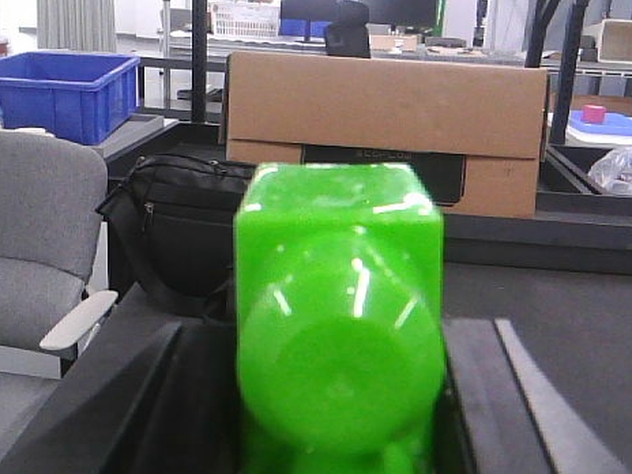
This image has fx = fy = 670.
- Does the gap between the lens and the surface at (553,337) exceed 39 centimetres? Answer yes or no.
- Yes.
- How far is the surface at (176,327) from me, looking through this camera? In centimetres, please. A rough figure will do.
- Approx. 10 centimetres.
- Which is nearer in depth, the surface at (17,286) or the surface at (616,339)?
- The surface at (616,339).
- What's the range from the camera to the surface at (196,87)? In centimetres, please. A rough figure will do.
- Approx. 181 centimetres.
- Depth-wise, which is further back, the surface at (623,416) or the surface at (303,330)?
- The surface at (623,416).
